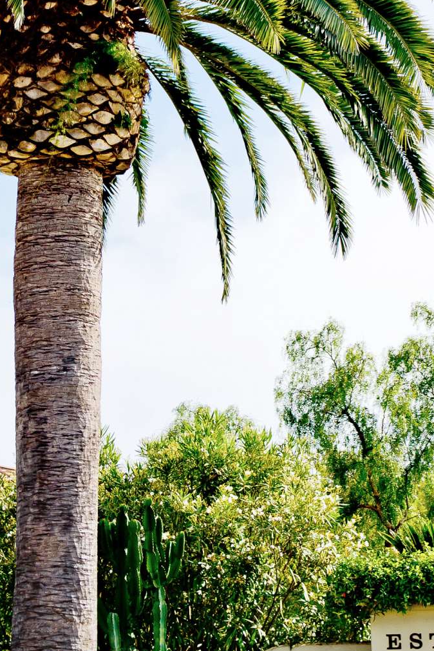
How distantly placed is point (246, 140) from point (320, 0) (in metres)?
3.50

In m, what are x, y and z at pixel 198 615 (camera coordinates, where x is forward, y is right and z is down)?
(16.49, -0.24, 3.63)

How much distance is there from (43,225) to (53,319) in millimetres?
903

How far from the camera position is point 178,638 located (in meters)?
16.3

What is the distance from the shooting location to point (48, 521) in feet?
37.4

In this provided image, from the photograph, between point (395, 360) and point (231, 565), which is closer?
point (231, 565)

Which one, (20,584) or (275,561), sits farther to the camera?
(275,561)

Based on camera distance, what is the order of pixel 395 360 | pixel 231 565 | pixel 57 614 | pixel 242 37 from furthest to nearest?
pixel 395 360, pixel 231 565, pixel 242 37, pixel 57 614

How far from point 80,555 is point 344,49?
522 centimetres

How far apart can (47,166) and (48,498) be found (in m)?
3.08

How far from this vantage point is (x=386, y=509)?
79.3ft

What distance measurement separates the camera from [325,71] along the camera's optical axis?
13.4m

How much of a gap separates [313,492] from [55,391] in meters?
6.89

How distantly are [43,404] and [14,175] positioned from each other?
239 cm

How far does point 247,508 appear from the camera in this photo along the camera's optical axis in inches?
660

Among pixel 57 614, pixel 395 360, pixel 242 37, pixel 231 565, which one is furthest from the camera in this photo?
pixel 395 360

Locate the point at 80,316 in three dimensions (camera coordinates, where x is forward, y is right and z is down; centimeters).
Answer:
(1184, -124, -8)

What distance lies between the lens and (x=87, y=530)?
1158 centimetres

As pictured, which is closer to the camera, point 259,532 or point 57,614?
point 57,614

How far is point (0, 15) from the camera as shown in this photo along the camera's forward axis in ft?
40.2

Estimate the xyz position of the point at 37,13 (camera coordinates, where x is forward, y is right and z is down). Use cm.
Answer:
(1195, -167, -289)

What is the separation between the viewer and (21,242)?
1216cm

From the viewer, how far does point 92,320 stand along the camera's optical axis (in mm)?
11942
